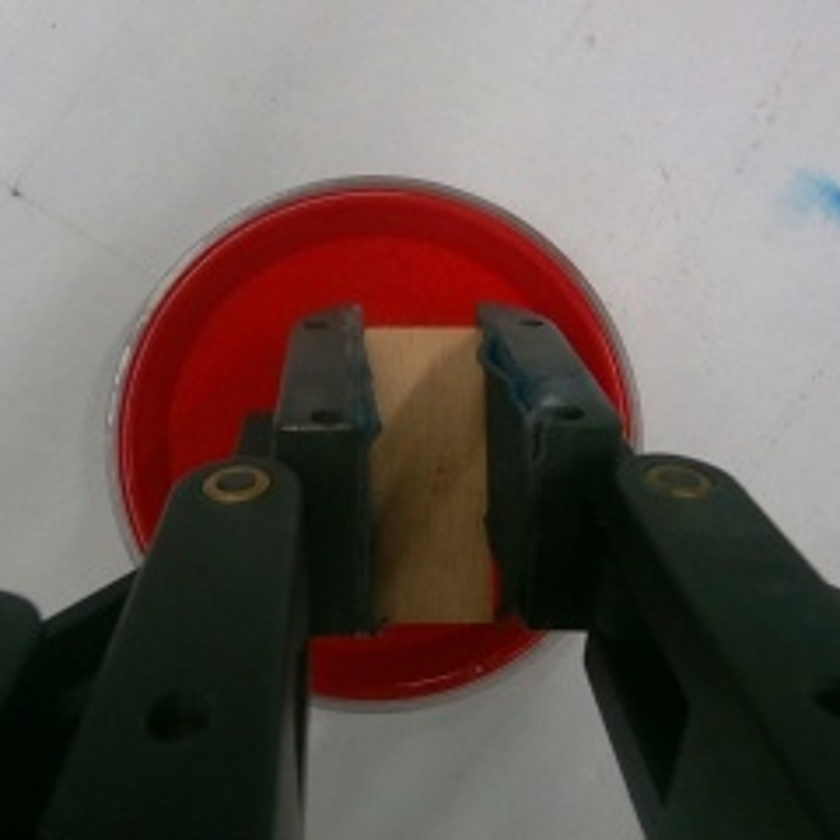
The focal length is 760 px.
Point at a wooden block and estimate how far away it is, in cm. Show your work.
Position in the image: (435, 477)
Endpoints: (425, 328), (437, 625)
Apparent size = √((437 − 425)² + (625 − 328)²) = 297 px
Real size ≈ 3.6 cm
Depth = focal length × real size ÷ apparent size = 760 × 3.6 ÷ 297 = 9.2 cm
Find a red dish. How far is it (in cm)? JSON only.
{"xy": [211, 376], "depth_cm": 11.4}
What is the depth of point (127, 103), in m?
0.129
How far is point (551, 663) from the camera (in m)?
0.124
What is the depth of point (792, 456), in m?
0.126
